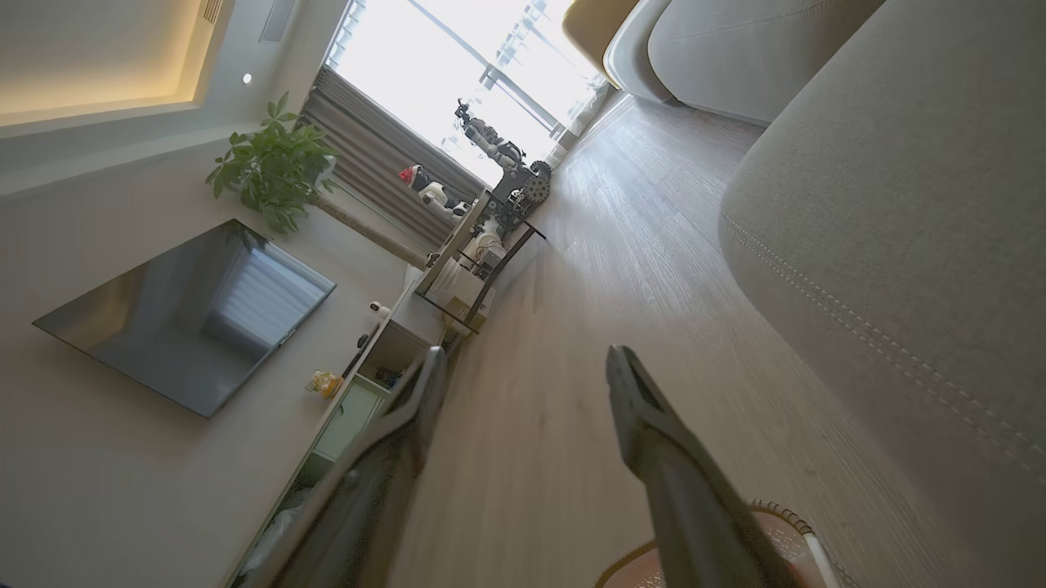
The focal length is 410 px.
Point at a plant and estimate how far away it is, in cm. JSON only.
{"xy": [274, 172], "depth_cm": 333.1}
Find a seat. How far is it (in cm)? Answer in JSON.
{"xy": [899, 205], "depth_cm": 22.4}
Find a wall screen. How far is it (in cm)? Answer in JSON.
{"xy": [189, 318], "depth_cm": 213.6}
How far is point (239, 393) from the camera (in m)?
2.04
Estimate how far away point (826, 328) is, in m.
0.25
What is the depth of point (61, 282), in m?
2.02
